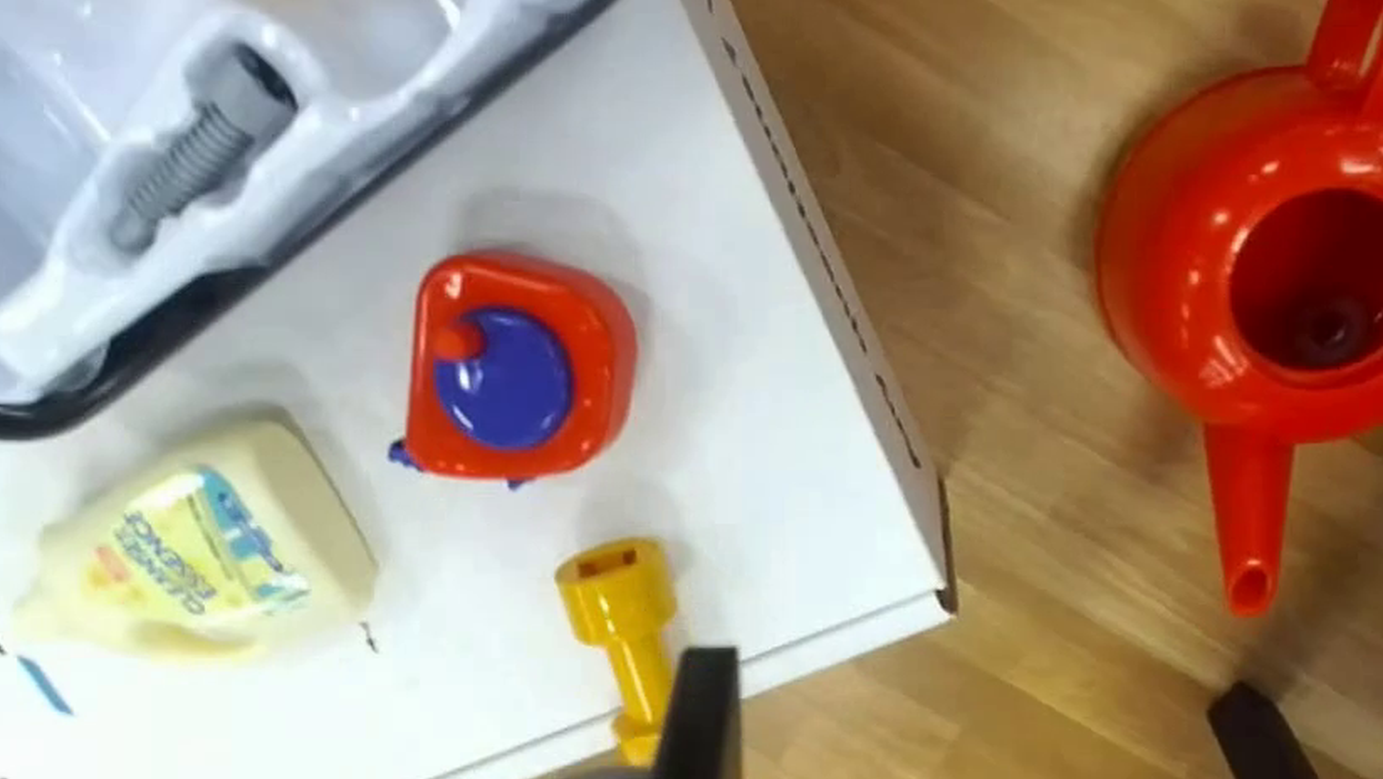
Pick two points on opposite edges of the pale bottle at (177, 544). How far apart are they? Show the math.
Physical span ~ 5.8 cm
Endpoints: (144, 465), (225, 660)
Span in pixels = sqrt((225 - 144)**2 + (660 - 465)**2) = 211 px
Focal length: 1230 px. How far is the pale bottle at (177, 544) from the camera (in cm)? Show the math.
Distance = focal length * physical span / span in pixels = 1230 * 5.8 / 211 = 33.8 cm
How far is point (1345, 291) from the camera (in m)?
0.385
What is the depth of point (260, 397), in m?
0.332
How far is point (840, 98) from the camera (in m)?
0.400
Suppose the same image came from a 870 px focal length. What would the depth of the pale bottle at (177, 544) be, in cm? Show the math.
Distance = focal length * physical span / span in pixels = 870 * 5.8 / 211 = 23.9 cm
